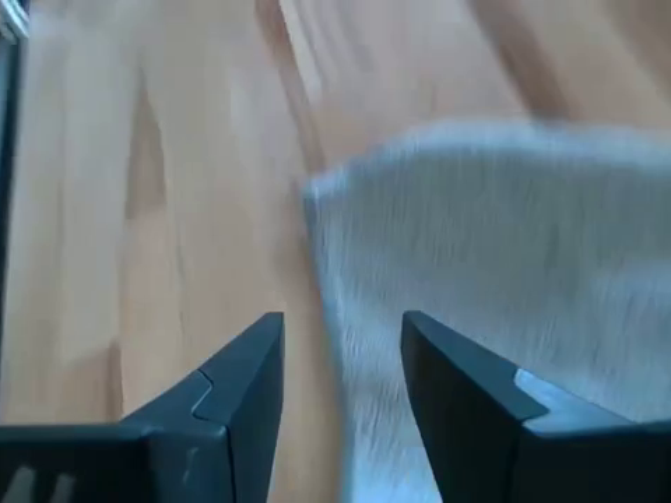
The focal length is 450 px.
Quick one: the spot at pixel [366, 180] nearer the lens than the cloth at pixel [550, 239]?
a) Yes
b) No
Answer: b
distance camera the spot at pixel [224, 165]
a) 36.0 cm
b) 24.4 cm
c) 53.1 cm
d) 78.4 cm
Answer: b
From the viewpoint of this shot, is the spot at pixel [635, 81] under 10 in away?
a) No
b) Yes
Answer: b
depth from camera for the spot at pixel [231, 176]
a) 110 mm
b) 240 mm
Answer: b
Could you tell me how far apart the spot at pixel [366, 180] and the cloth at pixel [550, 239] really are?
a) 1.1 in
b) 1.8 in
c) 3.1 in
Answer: c
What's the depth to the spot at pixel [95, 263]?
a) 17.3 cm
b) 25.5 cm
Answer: b
